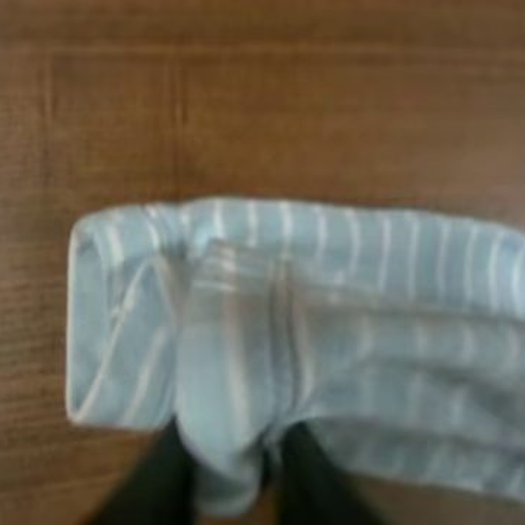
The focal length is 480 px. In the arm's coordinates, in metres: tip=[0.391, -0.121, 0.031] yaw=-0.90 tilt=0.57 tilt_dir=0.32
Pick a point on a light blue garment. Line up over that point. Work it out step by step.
Light blue garment: at (479, 350)
Spot straight below the gripper: (237, 431)
Error right in the image ~ 0.078 m
Error up in the image ~ 0.012 m
Image right, in the arm's axes = (cos(yaw), sin(yaw)) = (cos(-0.90), sin(-0.90)) = (0.622, -0.783)
Image up, in the arm's axes = (-sin(yaw), cos(yaw)) = (0.783, 0.622)
Move = error right * image right + error up * image up = 0.078 * (0.622, -0.783) + 0.012 * (0.783, 0.622) = (0.058, -0.054) m
Target = tip + move = (0.391, -0.121) + (0.058, -0.054) = (0.449, -0.175) m
Length of the move = sqrt(0.058**2 + (-0.054)**2) = 0.079 m
Already lined up (within 0.02 m)? 0.079 >= 0.02, so no
